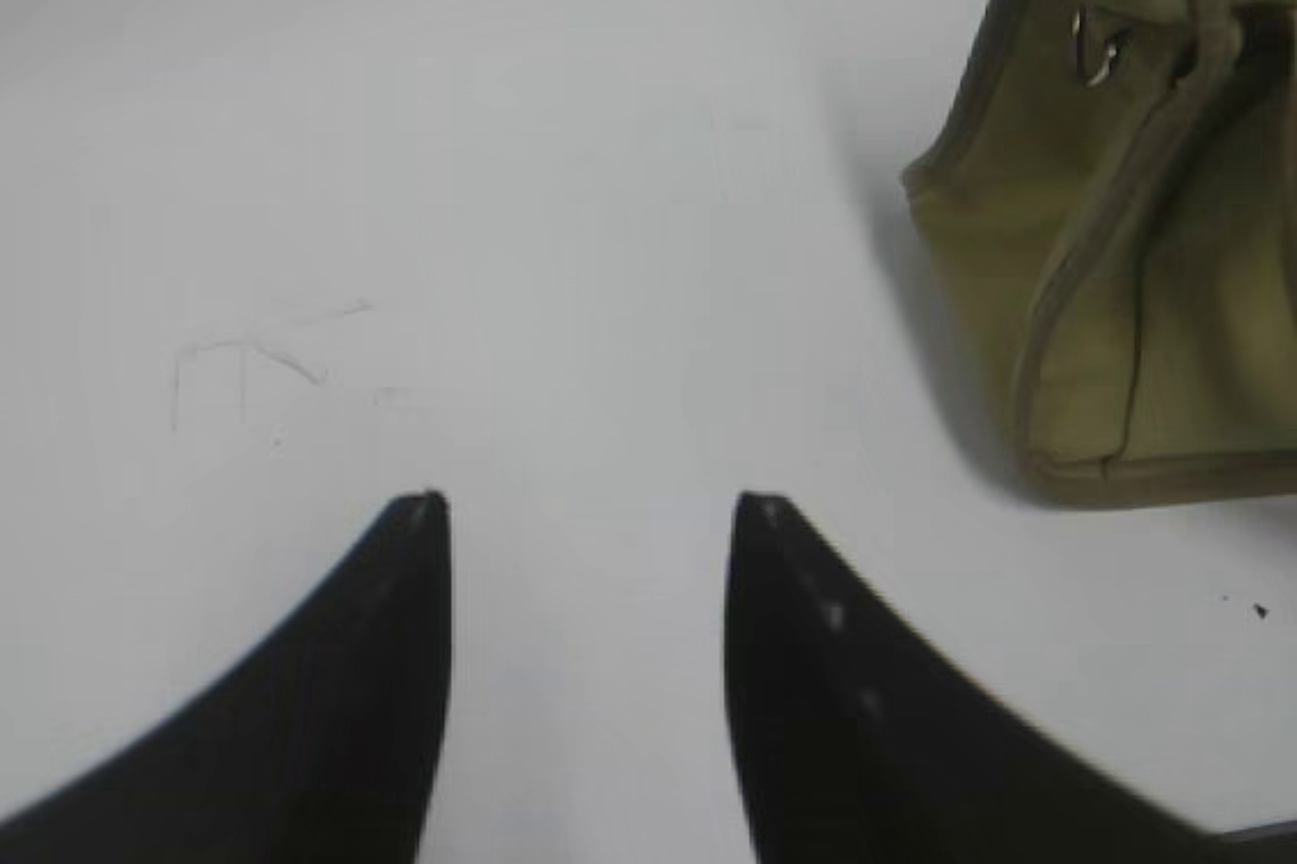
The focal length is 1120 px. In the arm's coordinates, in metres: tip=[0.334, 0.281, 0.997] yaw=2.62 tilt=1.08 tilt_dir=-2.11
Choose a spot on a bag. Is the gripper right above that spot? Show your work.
Bag: pixel (1140, 200)
Spot straight below the gripper: below the image
Offset right in the image: about 0.139 m
Offset up in the image: about 0.146 m
Image right, in the arm's axes = (cos(yaw), sin(yaw)) = (cos(2.62), sin(2.62)) = (-0.867, 0.498)
Image up, in the arm's axes = (-sin(yaw), cos(yaw)) = (-0.498, -0.867)
Move = offset right * image right + offset up * image up = 0.139 * (-0.867, 0.498) + 0.146 * (-0.498, -0.867) = (-0.193, -0.057) m
Target = tip + move = (0.334, 0.281) + (-0.193, -0.057) = (0.141, 0.224) m
Length of the move = sqrt((-0.193)^2 + (-0.057)^2) = 0.201 m
Lined up (within 0.02 m)? 0.201 >= 0.02, so no
